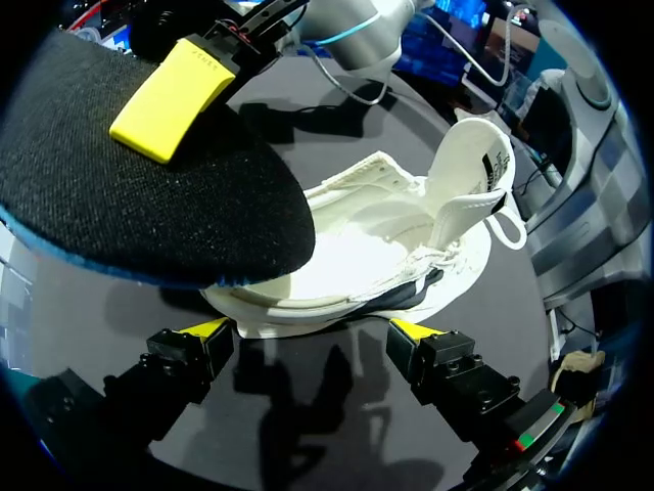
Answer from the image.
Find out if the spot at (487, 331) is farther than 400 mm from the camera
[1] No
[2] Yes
[1] No

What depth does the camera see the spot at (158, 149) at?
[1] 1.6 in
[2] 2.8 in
[1] 1.6 in

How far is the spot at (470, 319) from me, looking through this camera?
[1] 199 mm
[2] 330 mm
[1] 199 mm

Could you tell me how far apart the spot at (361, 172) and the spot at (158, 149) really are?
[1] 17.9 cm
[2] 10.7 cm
[2] 10.7 cm

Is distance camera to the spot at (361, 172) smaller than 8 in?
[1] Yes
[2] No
[1] Yes

